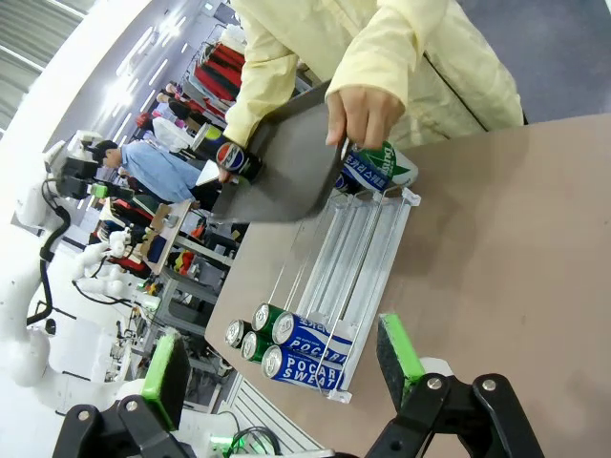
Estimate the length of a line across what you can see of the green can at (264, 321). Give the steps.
Real size ≈ 5.2 cm
Endpoints: (259, 332), (272, 305)
Size in the image = √((272 − 259)² + (332 − 305)²) = 30 px
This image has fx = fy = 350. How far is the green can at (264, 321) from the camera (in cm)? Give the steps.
Depth = focal length × real size ÷ size in the image = 350 × 5.2 ÷ 30 = 60.7 cm
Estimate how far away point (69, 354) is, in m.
2.196
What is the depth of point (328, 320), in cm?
63.6
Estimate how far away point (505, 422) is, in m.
0.076
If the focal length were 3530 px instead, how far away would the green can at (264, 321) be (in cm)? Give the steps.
Depth = focal length × real size ÷ size in the image = 3530 × 5.2 ÷ 30 = 611.9 cm
